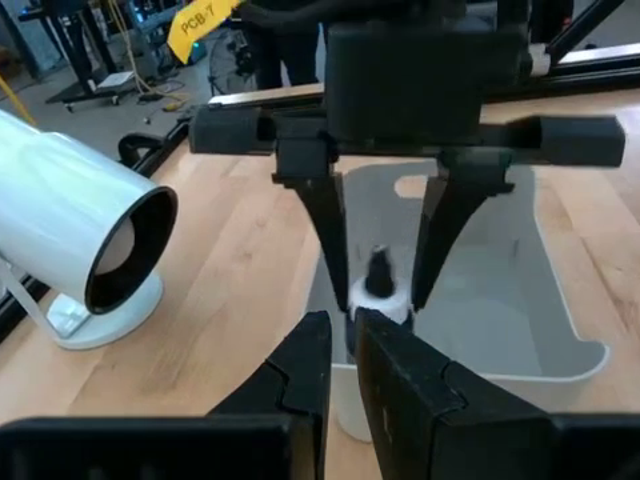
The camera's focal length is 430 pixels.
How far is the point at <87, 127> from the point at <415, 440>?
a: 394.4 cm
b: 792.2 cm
a

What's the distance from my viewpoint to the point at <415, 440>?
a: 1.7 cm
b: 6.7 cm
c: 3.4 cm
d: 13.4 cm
b

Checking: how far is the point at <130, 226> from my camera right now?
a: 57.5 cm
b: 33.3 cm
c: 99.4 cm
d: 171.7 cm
b

